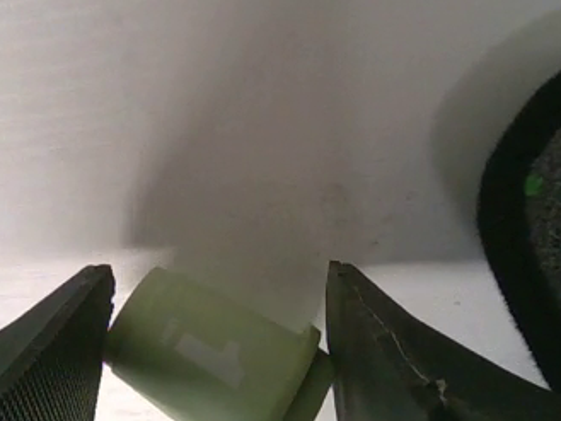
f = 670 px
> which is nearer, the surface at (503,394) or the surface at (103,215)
It looks like the surface at (503,394) is nearer.
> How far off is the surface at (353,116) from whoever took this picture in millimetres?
151 millimeters or so.
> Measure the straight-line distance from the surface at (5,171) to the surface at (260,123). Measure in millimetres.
Roughly 61 millimeters.
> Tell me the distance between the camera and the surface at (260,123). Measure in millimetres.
It's 151 millimeters away.
